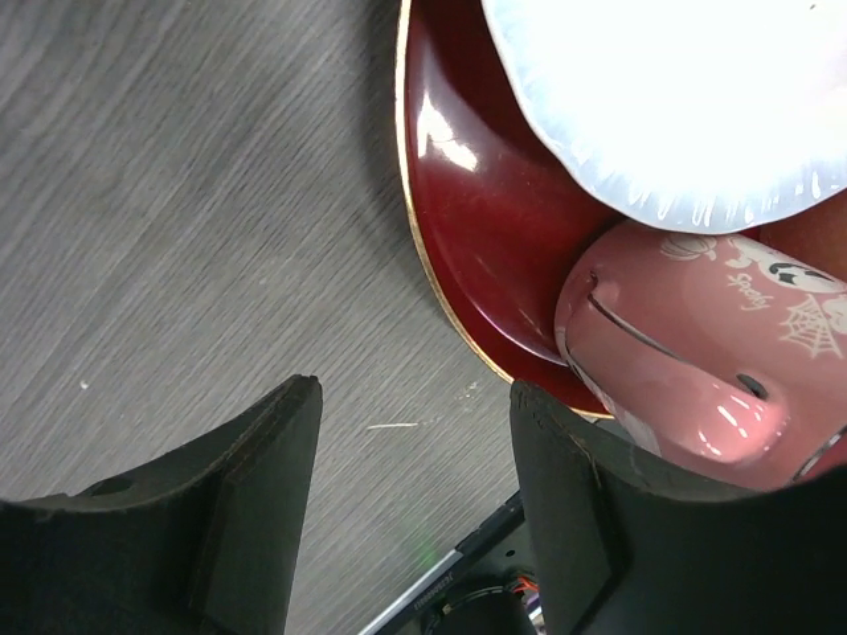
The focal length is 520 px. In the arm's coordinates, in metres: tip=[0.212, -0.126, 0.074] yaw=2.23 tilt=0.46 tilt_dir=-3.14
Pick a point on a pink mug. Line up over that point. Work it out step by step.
Pink mug: at (707, 340)
Spot straight below the gripper: (367, 288)
Error right in the image ≈ 0.083 m
Error up in the image ≈ 0.012 m, after correcting for the viewing angle (in raw pixels, the point is below the landing spot)
Image right, in the arm's axes = (cos(yaw), sin(yaw)) = (cos(2.23), sin(2.23)) = (-0.612, 0.790)
Image up, in the arm's axes = (-sin(yaw), cos(yaw)) = (-0.790, -0.612)
Move = error right × image right + error up × image up = 0.083 × (-0.612, 0.790) + 0.012 × (-0.790, -0.612) = (-0.060, 0.058) m
New position = tip + move = (0.212, -0.126) + (-0.060, 0.058) = (0.152, -0.068) m
Length of the move = √((-0.060)² + 0.058²) = 0.083 m
Lined up before moving (within 0.02 m)? 0.083 ≥ 0.02, so no
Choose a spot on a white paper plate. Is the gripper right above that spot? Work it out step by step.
White paper plate: at (695, 115)
Spot straight below the gripper: (367, 288)
Error right in the image ≈ 0.105 m
Error up in the image ≈ 0.065 m
Image right, in the arm's axes = (cos(yaw), sin(yaw)) = (cos(2.23), sin(2.23)) = (-0.612, 0.790)
Image up, in the arm's axes = (-sin(yaw), cos(yaw)) = (-0.790, -0.612)
Move = error right × image right + error up × image up = 0.105 × (-0.612, 0.790) + 0.065 × (-0.790, -0.612) = (-0.116, 0.043) m
New position = tip + move = (0.212, -0.126) + (-0.116, 0.043) = (0.096, -0.083) m
Length of the move = √((-0.116)² + 0.043²) = 0.124 m
Lined up (within 0.02 m)? 0.124 ≥ 0.02, so no
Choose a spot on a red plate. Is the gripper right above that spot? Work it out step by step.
Red plate: at (500, 221)
Spot straight below the gripper: (367, 288)
Error right in the image ≈ 0.050 m
Error up in the image ≈ 0.026 m
Image right, in the arm's axes = (cos(yaw), sin(yaw)) = (cos(2.23), sin(2.23)) = (-0.612, 0.790)
Image up, in the arm's axes = (-sin(yaw), cos(yaw)) = (-0.790, -0.612)
Move = error right × image right + error up × image up = 0.050 × (-0.612, 0.790) + 0.026 × (-0.790, -0.612) = (-0.051, 0.024) m
New position = tip + move = (0.212, -0.126) + (-0.051, 0.024) = (0.161, -0.102) m
Length of the move = √((-0.051)² + 0.024²) = 0.056 m
Lined up (within 0.02 m)? 0.056 ≥ 0.02, so no
